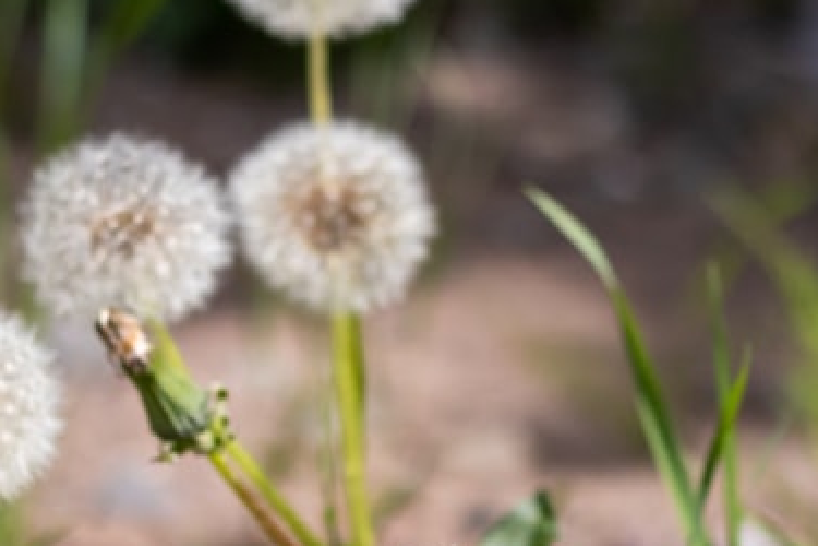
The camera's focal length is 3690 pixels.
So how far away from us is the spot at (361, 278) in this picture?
~656 millimetres
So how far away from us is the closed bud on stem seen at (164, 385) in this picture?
~584 millimetres
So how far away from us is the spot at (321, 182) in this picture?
~657 millimetres
